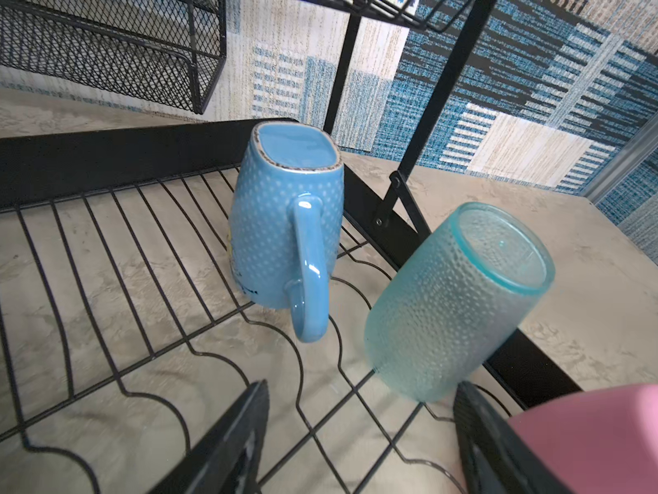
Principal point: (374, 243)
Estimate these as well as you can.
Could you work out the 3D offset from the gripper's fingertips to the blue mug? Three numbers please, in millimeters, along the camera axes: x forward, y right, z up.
59, -42, 65
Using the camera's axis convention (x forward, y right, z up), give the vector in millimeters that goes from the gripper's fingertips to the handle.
59, -30, 24
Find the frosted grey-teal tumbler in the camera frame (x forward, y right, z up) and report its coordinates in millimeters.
141, 48, -29
